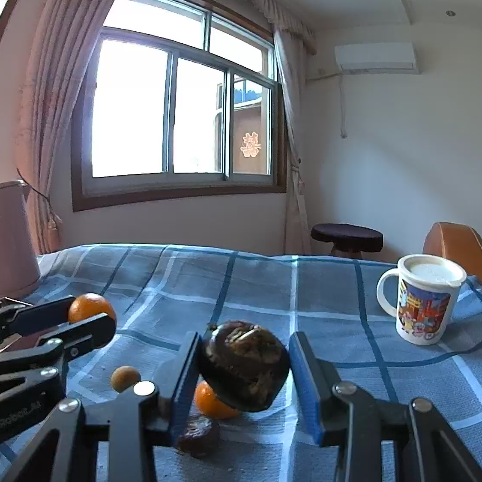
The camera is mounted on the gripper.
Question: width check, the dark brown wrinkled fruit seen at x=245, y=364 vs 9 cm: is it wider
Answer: No.

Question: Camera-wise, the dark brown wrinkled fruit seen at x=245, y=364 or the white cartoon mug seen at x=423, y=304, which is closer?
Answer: dark brown wrinkled fruit

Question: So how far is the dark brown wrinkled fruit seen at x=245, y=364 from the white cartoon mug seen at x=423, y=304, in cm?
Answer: 26.0

